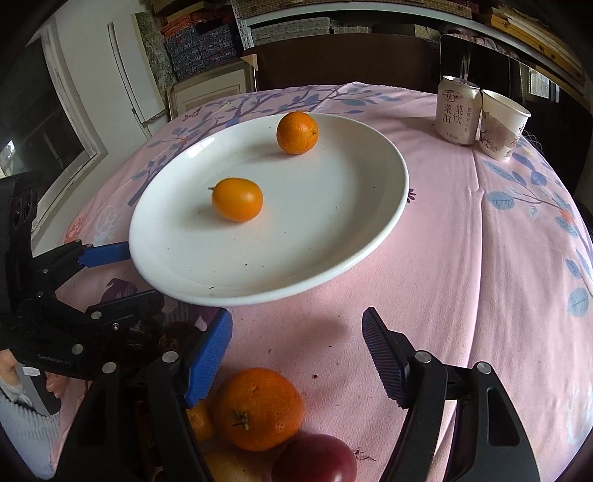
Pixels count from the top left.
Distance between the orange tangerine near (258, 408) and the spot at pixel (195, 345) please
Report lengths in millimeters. around 38 mm
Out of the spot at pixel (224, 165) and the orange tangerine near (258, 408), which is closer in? the orange tangerine near (258, 408)
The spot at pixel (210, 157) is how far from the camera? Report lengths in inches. around 10 in
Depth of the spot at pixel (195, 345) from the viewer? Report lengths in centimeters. around 8 cm
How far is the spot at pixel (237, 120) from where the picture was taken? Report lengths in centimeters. around 36 cm
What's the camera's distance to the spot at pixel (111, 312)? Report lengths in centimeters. around 10 cm
